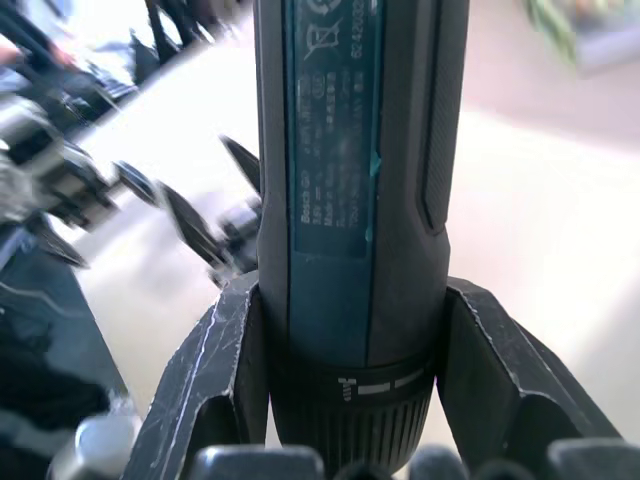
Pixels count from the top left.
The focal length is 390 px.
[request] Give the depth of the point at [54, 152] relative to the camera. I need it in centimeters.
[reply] 32.4 centimeters from the camera.
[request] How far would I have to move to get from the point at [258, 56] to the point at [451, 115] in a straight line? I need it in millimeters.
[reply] I get 33 millimeters.
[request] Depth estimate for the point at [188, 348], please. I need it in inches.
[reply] Close to 2.5 inches.
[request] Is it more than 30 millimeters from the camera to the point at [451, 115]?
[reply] Yep
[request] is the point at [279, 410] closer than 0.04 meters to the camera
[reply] Nope
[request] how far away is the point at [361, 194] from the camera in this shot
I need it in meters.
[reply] 0.061 meters, roughly.
